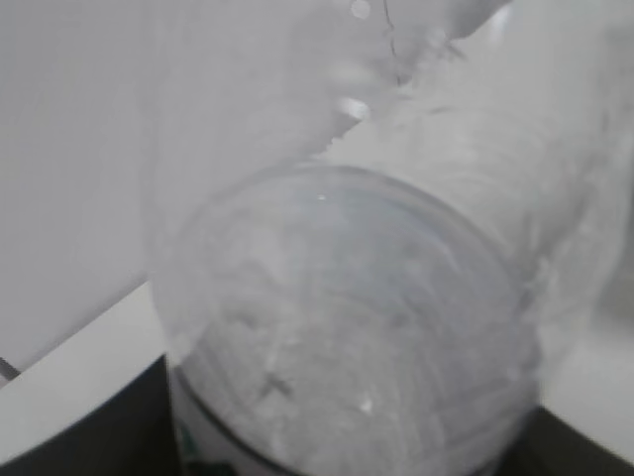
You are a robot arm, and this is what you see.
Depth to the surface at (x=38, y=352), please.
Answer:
About 33.8 cm.
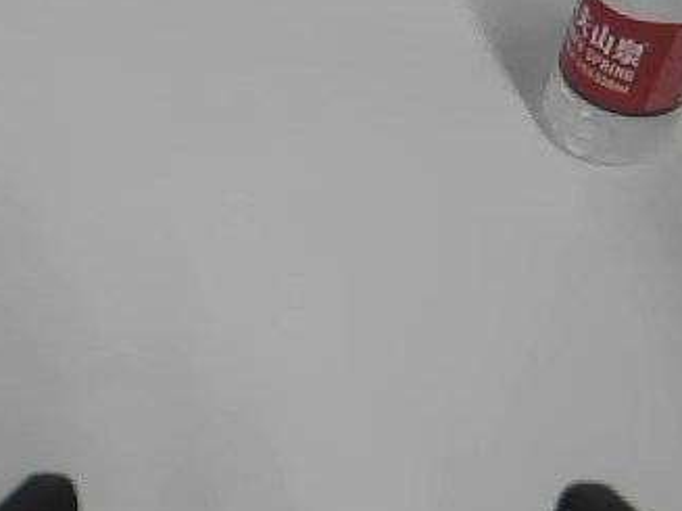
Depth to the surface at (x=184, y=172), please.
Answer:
About 45.7 cm.
